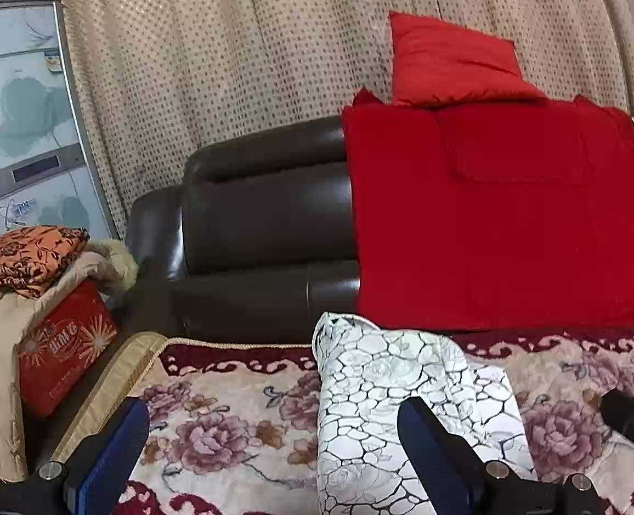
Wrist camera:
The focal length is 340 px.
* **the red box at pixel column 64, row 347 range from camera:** 50 centimetres.
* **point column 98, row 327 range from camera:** 60 centimetres.
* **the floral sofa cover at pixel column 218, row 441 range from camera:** 43 centimetres.
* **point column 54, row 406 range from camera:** 45 centimetres.
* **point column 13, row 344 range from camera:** 35 centimetres.
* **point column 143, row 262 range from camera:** 88 centimetres.
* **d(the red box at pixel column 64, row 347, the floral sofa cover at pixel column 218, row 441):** 36 centimetres.
